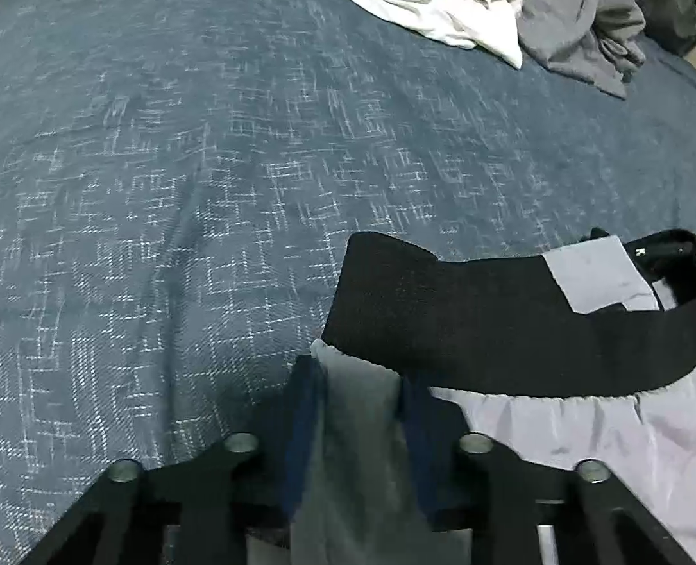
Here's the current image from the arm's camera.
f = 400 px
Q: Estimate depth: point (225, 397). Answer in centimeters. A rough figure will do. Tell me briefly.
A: It's roughly 14 cm from the lens.
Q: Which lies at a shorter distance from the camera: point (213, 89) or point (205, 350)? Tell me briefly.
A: Pretty sure it's point (205, 350).
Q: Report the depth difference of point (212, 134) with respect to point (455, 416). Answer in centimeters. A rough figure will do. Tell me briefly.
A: Close to 10 cm.
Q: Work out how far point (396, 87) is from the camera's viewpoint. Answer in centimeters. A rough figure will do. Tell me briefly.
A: Around 26 cm.
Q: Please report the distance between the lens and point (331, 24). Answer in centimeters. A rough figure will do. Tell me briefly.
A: I'd estimate 29 cm.
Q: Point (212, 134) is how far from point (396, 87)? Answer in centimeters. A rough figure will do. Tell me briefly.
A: About 14 cm apart.
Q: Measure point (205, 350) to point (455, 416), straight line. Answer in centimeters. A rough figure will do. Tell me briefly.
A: I get 9 cm.
